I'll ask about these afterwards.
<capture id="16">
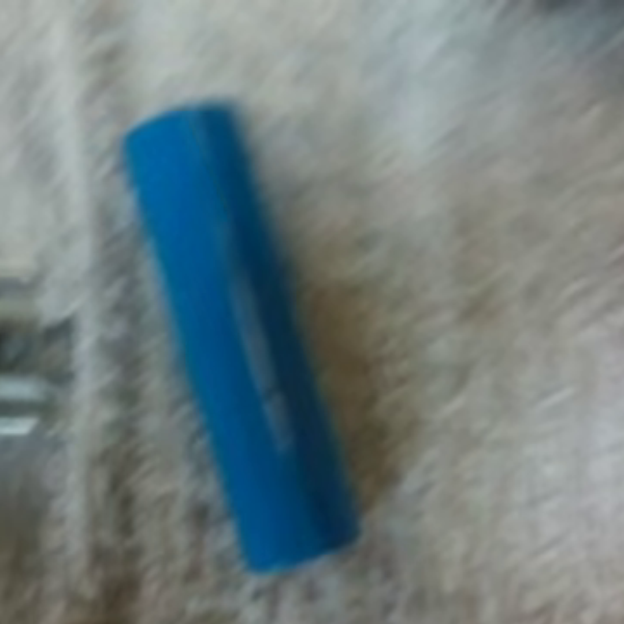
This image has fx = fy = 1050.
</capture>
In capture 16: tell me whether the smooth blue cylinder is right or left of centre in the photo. left
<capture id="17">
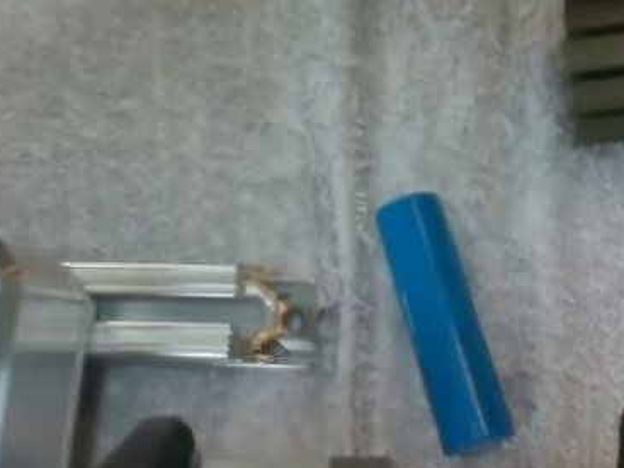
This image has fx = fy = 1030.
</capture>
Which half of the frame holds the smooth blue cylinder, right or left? right
